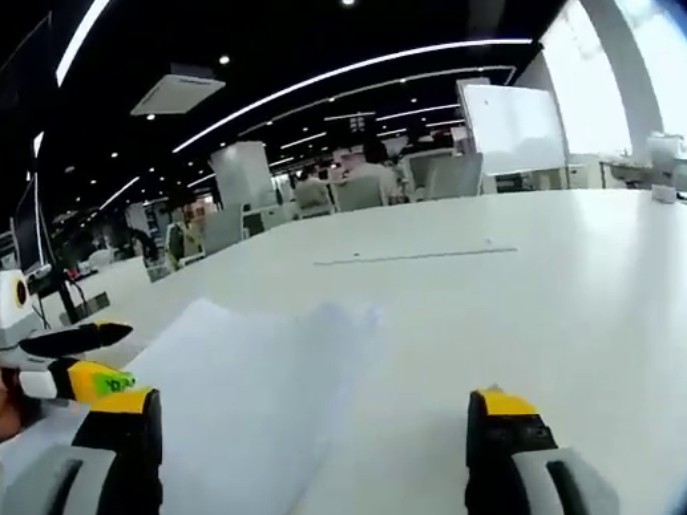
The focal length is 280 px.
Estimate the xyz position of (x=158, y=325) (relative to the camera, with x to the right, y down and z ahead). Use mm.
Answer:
(-245, 91, 308)

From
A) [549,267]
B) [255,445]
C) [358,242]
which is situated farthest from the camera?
[358,242]

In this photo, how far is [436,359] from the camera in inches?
6.53

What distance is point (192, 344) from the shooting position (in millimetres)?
233

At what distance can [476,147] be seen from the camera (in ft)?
4.821

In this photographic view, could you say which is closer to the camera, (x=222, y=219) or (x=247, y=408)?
(x=247, y=408)

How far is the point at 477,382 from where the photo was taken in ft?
0.442

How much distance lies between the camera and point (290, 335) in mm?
234

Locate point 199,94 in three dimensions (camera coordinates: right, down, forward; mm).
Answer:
(-1725, -2082, 2746)

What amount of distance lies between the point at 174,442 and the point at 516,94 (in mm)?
2187

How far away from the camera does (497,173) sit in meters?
1.529

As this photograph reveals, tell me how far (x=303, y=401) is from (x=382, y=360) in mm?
59

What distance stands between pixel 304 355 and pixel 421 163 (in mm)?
2156

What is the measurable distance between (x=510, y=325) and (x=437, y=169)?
1.159 m

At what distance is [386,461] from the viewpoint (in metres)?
0.101

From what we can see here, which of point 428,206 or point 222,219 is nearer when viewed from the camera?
point 428,206

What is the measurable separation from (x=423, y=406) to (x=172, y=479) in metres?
0.139

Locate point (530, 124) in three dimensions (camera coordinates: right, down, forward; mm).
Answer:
(1318, -925, 1457)

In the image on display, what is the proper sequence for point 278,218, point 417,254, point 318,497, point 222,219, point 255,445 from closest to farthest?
point 318,497 → point 255,445 → point 417,254 → point 222,219 → point 278,218

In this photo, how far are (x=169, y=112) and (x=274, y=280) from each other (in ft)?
12.482

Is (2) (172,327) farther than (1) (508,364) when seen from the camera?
Yes

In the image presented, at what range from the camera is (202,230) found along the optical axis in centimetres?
254.0

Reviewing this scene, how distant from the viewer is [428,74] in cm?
421.6
